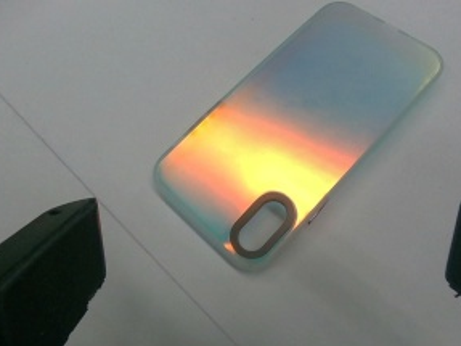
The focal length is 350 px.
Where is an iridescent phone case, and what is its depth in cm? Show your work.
Position in the image: (296, 135)
Endpoints: (246, 76), (347, 171)
Size in pixels = √((347 − 246)² + (171 − 76)²) = 139 px
Real size ≈ 7.6 cm
Distance = focal length × real size / size in pixels = 350 × 7.6 / 139 = 19.1 cm
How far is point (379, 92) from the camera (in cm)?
18.4
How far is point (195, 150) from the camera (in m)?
0.18
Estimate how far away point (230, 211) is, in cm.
16.9
